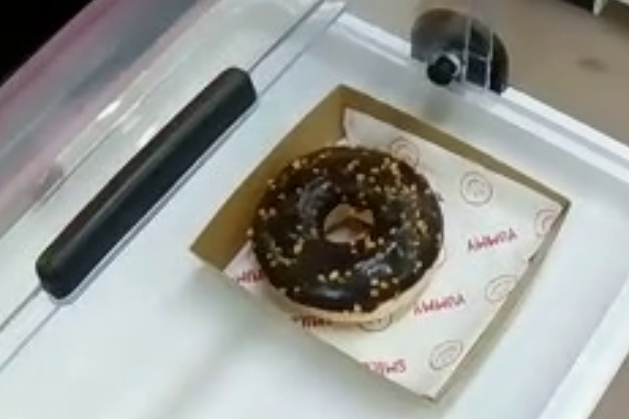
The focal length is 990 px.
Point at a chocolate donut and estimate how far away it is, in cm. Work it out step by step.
Location: (347, 224)
Opposite edges: (251, 233), (442, 233)
Size in the image = 442 - 251 = 191 px
Physical size ~ 9.3 cm
Depth = focal length * physical size / size in the image = 990 * 9.3 / 191 = 48.2 cm
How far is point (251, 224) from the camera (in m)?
0.484
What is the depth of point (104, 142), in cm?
31.8
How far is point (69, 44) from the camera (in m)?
0.358
